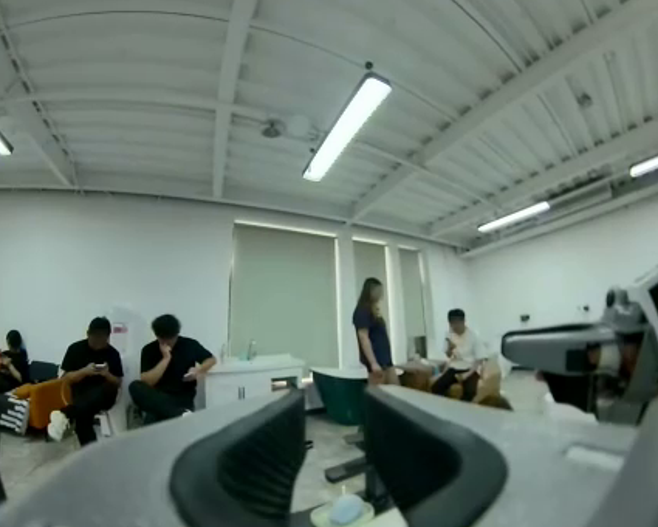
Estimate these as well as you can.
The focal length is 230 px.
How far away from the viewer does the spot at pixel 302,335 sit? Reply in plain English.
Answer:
It's about 2.98 metres away.
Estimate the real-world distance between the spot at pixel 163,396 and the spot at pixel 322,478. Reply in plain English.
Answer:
I get 1.31 metres.
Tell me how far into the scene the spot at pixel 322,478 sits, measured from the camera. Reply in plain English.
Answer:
Around 1.36 metres.
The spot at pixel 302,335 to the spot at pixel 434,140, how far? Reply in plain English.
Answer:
Straight line: 2.72 metres.
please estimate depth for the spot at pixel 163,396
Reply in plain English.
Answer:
The camera is 1.28 metres from the spot at pixel 163,396.
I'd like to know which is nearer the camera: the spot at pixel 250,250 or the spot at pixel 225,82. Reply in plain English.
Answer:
I'd say the spot at pixel 225,82.
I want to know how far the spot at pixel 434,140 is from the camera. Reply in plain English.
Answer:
2.03 metres or so.
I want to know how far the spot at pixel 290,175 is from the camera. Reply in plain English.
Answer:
Its depth is about 2.61 metres.
